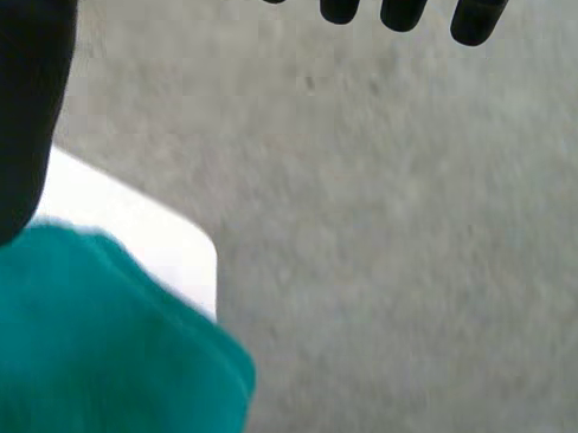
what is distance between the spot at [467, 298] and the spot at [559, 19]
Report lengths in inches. A string stretched from the spot at [467, 298] to the spot at [559, 19] would measure 14 in.
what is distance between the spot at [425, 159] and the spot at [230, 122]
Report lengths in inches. A string stretched from the spot at [425, 159] to the spot at [230, 122] would measure 9 in.
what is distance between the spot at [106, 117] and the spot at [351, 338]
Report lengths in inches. A string stretched from the spot at [106, 117] to the spot at [351, 338] would measure 17 in.
